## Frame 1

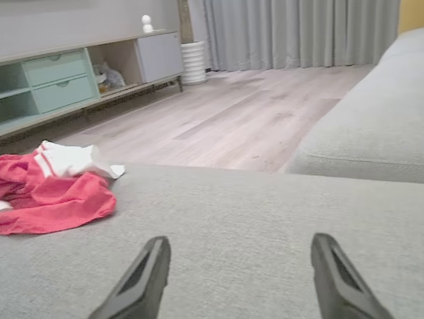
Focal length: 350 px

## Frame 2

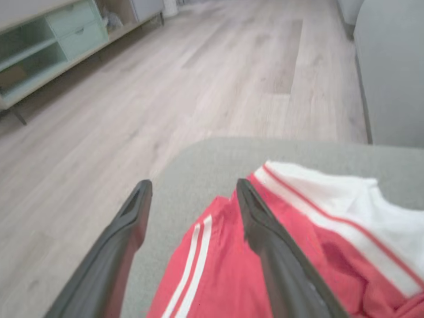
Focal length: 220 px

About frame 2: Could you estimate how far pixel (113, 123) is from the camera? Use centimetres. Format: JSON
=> {"value_cm": 112}
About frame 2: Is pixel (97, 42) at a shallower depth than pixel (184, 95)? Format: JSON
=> {"value": false}
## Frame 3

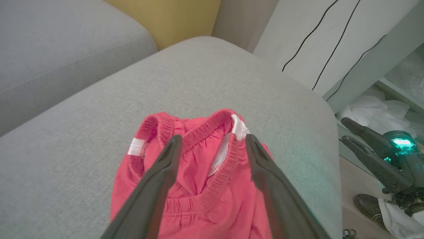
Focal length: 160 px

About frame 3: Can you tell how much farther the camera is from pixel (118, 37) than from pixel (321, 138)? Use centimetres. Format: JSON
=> {"value_cm": 9}
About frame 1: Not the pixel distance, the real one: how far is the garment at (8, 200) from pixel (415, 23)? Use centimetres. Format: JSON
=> {"value_cm": 278}
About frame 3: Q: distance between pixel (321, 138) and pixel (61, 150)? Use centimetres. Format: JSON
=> {"value_cm": 48}
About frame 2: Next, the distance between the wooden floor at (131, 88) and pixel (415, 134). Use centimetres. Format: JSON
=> {"value_cm": 139}
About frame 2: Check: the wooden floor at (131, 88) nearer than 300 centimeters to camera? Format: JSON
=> {"value": true}
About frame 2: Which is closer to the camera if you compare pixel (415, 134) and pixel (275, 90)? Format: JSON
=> {"value": "pixel (415, 134)"}
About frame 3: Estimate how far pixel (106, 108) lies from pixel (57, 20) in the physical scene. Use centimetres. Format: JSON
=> {"value_cm": 38}
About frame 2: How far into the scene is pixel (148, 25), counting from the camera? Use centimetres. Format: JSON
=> {"value_cm": 258}
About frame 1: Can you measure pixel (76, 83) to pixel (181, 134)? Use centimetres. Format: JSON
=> {"value_cm": 81}
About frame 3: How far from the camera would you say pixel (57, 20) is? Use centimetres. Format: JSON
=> {"value_cm": 40}
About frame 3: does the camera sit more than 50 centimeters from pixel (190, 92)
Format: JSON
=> {"value": false}
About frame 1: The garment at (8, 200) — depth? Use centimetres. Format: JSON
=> {"value_cm": 44}
